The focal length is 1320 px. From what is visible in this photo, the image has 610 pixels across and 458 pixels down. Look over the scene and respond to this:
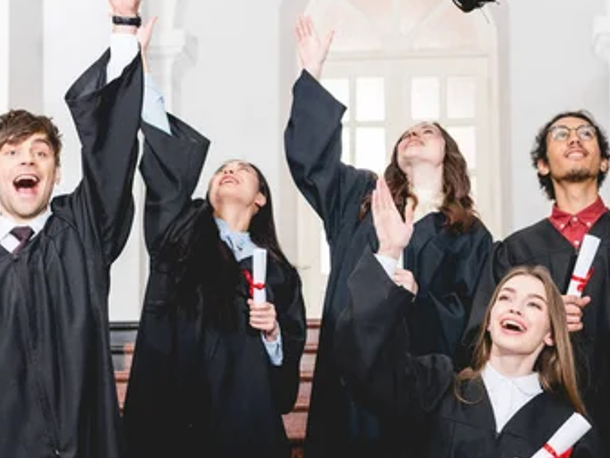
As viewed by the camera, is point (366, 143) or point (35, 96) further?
point (366, 143)

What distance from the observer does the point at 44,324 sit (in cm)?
323

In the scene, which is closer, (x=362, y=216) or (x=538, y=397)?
(x=538, y=397)

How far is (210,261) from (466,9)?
4.27 feet

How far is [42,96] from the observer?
263 inches

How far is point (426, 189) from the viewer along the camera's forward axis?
421 cm

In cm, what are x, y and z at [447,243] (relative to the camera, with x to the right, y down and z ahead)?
(45, 5, 415)

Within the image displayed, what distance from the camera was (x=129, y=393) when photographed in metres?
3.98

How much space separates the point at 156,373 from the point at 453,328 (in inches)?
35.8

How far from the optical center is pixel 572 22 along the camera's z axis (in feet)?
29.5

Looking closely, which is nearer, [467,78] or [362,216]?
[362,216]

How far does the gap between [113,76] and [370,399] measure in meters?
1.09

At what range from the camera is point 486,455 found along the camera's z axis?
299 centimetres

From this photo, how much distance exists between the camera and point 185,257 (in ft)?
13.3

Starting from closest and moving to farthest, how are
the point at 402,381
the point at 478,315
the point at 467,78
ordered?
the point at 402,381
the point at 478,315
the point at 467,78

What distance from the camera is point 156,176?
3.78 metres

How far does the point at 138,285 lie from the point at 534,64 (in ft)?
10.2

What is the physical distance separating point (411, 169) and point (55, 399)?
4.84 feet

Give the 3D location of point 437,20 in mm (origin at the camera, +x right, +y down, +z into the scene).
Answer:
(988, -1557, 9814)

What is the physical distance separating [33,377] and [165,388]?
81 cm

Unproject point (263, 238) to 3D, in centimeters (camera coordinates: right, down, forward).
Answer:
(-13, 3, 424)

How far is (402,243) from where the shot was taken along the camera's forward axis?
3037 millimetres

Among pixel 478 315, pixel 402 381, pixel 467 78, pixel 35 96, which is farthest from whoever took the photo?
pixel 467 78
